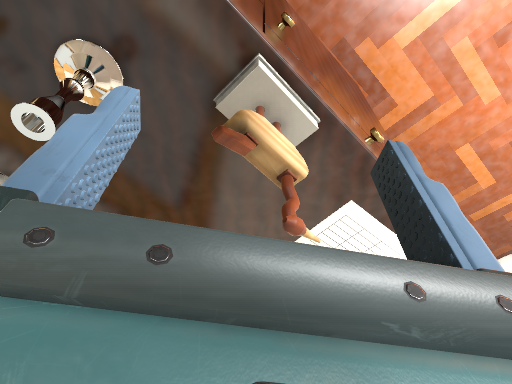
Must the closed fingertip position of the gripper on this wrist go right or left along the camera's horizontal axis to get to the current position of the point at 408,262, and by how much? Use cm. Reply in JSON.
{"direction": "right", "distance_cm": 2.9}

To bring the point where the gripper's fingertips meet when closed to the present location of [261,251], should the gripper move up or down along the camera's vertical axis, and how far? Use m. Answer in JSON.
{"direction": "down", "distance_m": 0.038}

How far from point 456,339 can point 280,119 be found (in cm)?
40.6

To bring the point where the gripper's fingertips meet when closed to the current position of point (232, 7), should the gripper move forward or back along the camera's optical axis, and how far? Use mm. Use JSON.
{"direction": "forward", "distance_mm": 238}

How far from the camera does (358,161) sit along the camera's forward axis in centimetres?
52.2

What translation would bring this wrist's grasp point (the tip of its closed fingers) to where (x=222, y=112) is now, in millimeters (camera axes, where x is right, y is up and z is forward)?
(-49, 80, 290)

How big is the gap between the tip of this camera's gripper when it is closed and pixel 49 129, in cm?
28.8

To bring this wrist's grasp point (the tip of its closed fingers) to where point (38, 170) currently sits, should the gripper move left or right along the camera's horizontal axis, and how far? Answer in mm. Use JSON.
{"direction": "left", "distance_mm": 62}

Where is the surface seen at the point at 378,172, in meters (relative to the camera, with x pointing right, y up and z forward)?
(0.057, 0.009, 0.154)

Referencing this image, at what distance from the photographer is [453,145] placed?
1.551 m

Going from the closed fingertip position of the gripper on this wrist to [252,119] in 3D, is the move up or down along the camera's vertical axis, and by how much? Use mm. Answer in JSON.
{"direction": "up", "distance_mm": 49}

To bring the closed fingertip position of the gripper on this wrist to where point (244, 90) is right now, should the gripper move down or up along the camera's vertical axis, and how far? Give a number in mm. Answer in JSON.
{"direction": "up", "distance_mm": 104}

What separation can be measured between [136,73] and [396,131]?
1.345 metres

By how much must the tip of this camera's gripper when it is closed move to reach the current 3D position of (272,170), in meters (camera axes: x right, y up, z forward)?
(0.015, -0.002, 0.221)

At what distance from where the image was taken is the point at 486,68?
1324mm

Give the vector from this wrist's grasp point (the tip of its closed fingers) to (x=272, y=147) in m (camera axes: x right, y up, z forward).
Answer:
(0.014, 0.022, 0.203)

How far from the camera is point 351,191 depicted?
1.839 feet

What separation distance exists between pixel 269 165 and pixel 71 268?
0.319 m

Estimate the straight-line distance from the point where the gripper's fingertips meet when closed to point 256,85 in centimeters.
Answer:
28.7

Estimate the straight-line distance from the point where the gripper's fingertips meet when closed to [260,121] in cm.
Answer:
21.2
